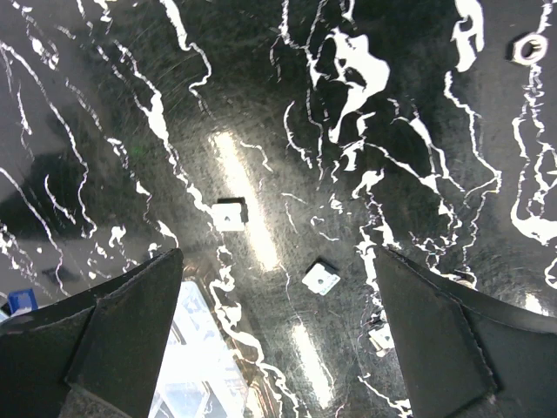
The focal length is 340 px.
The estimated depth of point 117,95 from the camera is 0.212 meters.
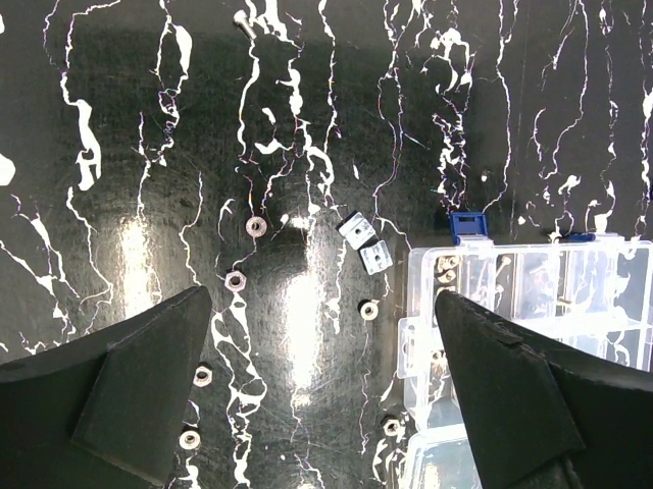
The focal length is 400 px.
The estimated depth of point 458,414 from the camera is 0.307 meters.
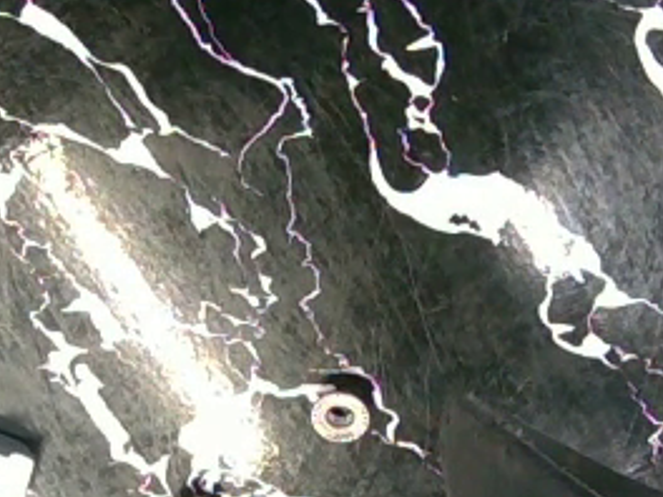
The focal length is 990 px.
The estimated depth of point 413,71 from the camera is 0.202 meters.
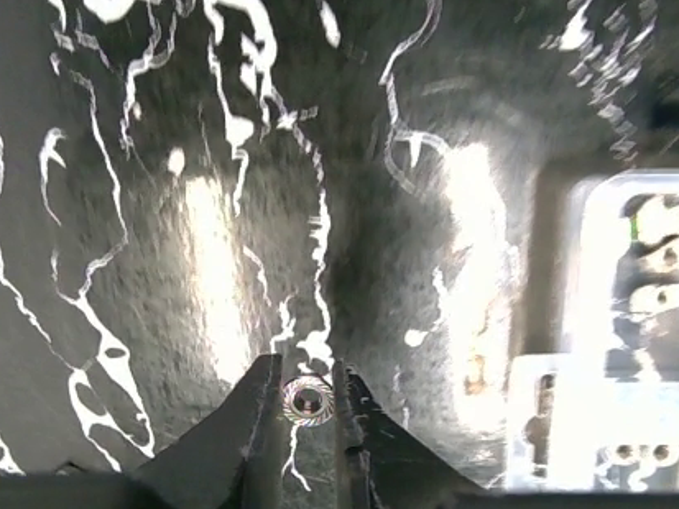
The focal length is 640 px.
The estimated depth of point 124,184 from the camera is 0.194 meters.
